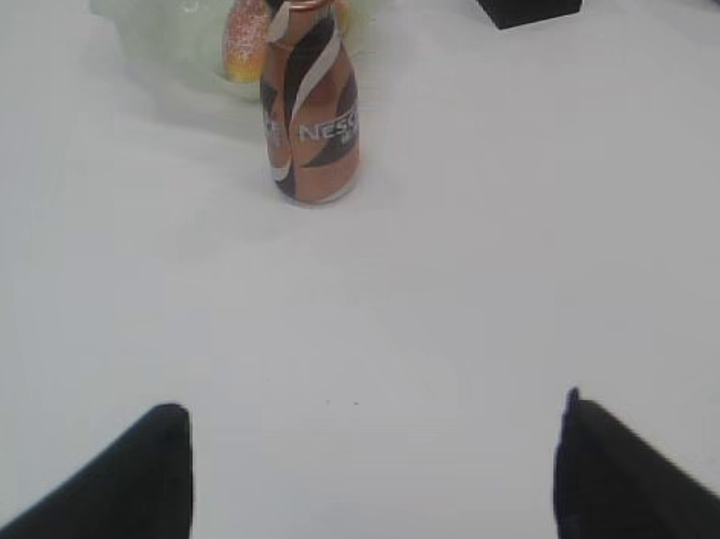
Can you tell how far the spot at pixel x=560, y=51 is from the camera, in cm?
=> Somewhere near 56.9 cm.
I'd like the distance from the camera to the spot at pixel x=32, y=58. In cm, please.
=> 57.2 cm, roughly.
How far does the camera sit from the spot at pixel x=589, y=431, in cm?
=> Depth: 10.6 cm.
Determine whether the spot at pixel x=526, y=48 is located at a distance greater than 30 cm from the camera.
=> Yes.
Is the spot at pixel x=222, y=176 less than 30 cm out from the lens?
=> No.
